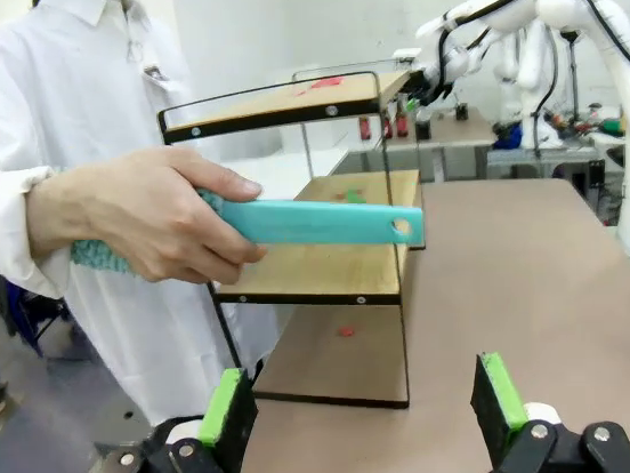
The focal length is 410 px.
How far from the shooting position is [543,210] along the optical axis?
0.85 metres

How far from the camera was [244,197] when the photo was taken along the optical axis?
11.09 inches

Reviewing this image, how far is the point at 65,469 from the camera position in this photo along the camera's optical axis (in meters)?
1.30

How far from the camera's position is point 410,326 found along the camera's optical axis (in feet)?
1.91

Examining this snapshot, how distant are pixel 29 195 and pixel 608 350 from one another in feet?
2.20

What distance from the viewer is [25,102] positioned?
40.1cm

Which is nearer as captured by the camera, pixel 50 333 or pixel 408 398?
pixel 408 398

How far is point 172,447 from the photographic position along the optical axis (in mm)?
92

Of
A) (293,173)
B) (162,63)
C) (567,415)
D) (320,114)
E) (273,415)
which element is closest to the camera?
(320,114)

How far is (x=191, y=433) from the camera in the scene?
0.10 metres

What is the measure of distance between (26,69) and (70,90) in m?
0.07

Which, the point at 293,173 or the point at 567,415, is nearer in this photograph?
the point at 567,415

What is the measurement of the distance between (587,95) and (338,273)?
368.0cm

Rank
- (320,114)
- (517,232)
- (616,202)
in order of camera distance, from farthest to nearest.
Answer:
(616,202), (517,232), (320,114)

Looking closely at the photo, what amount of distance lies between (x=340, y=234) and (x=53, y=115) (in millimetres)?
417

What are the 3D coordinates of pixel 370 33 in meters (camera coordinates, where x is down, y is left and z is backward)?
(-1.677, -0.442, -3.133)

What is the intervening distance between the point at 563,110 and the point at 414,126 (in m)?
1.38

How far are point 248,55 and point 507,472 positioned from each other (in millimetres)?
2929

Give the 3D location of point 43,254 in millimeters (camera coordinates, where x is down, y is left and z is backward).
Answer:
(14, 237, -308)

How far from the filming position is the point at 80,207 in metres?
0.27

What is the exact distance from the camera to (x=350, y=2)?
3048 mm

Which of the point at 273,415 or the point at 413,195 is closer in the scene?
the point at 273,415

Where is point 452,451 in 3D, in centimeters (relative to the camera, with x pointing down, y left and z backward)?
(22.5, -14.2, -37.7)
